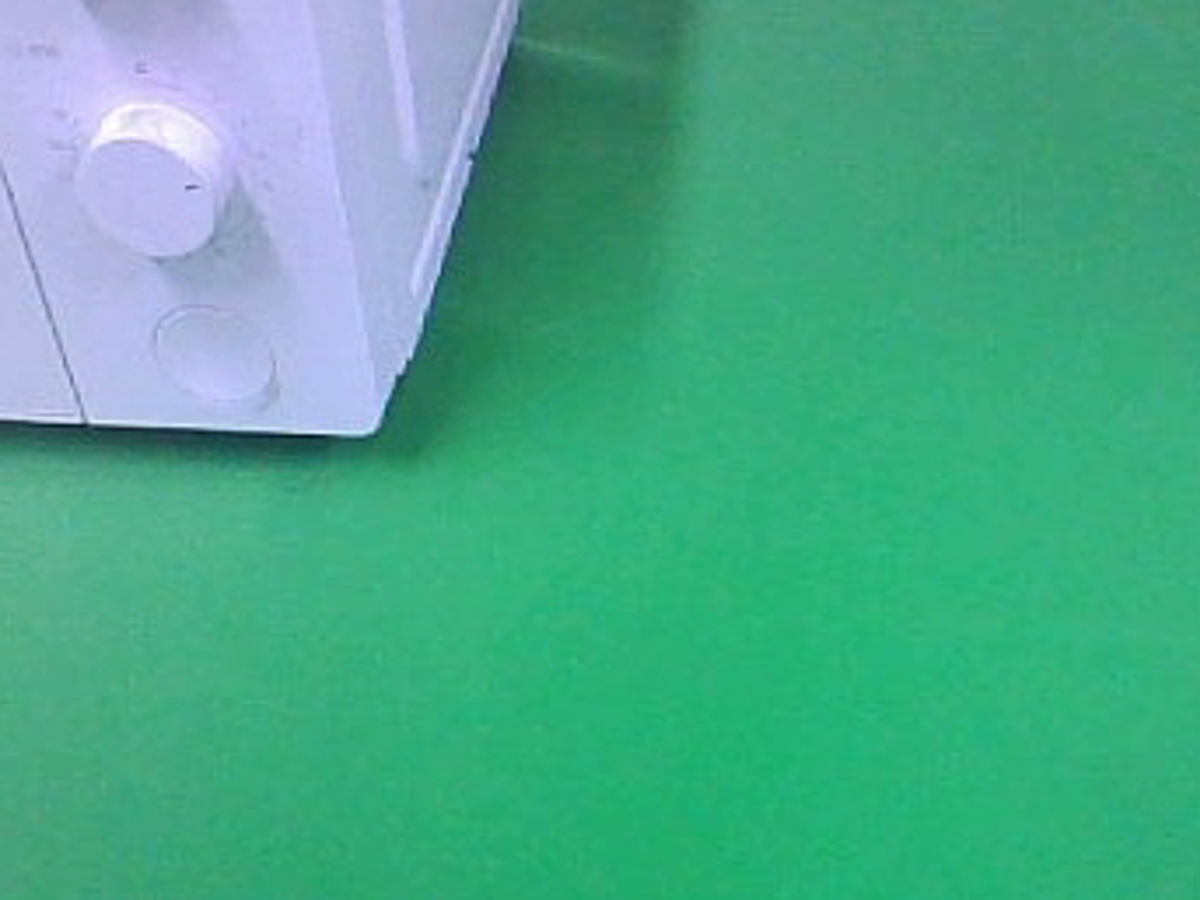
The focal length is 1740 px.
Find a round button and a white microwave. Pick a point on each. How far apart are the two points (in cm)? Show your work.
Round button: at (215, 355), depth ≈ 50.7 cm
White microwave: at (106, 155), depth ≈ 44.5 cm
Offset across the image ≈ 4.1 cm
Depth offset = 50.7 − 44.5 = 6.2 cm
Distance = √(offset across the image² + depth offset²) = √(4.1² + 6.2²) = 7.4 cm
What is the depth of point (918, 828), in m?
0.44
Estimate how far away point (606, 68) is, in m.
0.70
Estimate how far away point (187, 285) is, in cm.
49.0
